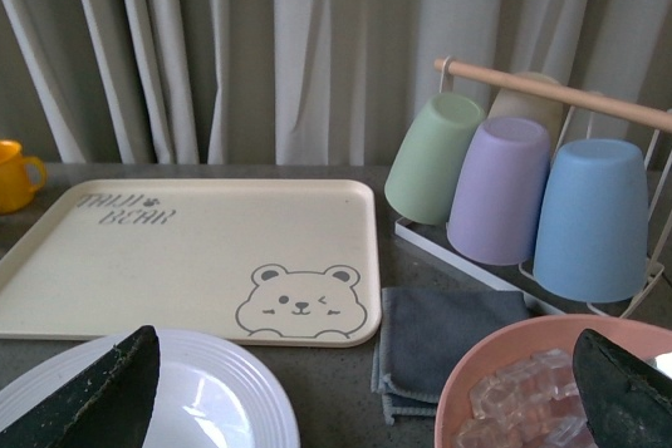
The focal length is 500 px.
1. Estimate the distance from the camera to the plate at (220, 418).
Approx. 34.0 centimetres
2. sideways move needed to align with the pink ice bowl at (454, 418)?
Right: 6.1 centimetres
3. Distance the end effector must still advance to draw level with the pink ice bowl at (454, 418)?
Approx. 10.5 centimetres
4. left/right distance from the fingertips to the plate at (220, 418)
Left: 8.0 centimetres
5. Hand frame: the pink ice bowl at (454, 418)'s up/down offset from the tool axis?
Down: 15.1 centimetres
